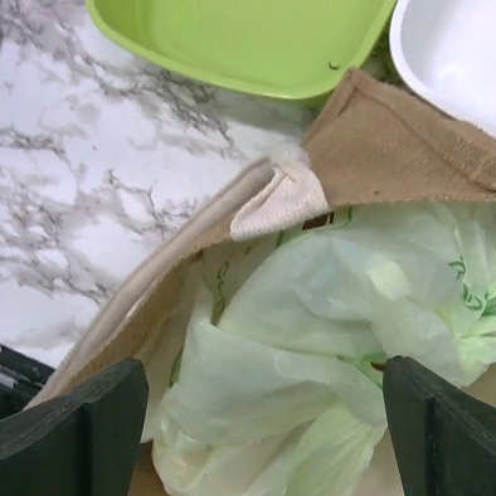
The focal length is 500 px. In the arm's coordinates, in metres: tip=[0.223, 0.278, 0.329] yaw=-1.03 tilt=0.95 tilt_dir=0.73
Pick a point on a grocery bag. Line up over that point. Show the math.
Grocery bag: pixel (320, 340)
Spot straight below the gripper: (303, 360)
Offset right in the picture ≈ 0.006 m
Offset up in the picture ≈ 0.008 m
Picture right, in the arm's axes = (cos(yaw), sin(yaw)) = (cos(-1.03), sin(-1.03)) = (0.515, -0.857)
Picture up, in the arm's axes = (-sin(yaw), cos(yaw)) = (0.857, 0.515)
Move = offset right * picture right + offset up * picture up = 0.006 * (0.515, -0.857) + 0.008 * (0.857, 0.515) = (0.010, -0.001) m
New position = tip + move = (0.223, 0.278) + (0.010, -0.001) = (0.233, 0.277) m
Length of the move = sqrt(0.010^2 + (-0.001)^2) = 0.010 m
Lined up already (within 0.02 m)? 0.010 < 0.02, so yes
